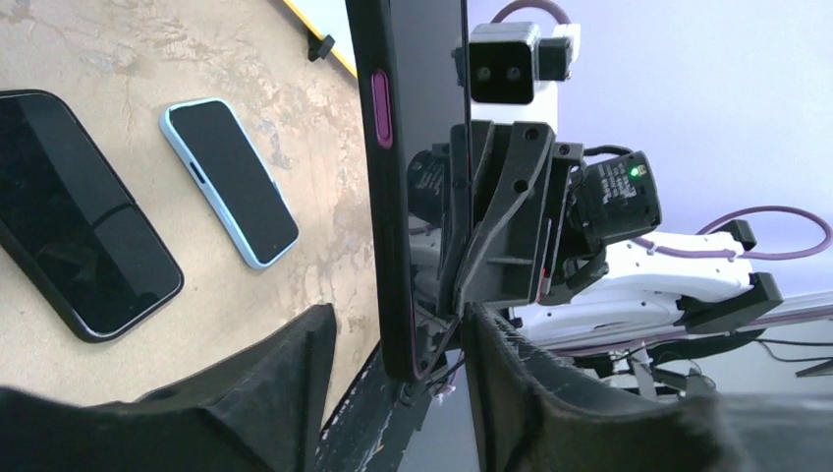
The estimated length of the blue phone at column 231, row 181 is 0.15 m.
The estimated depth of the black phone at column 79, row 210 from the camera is 0.26 m.
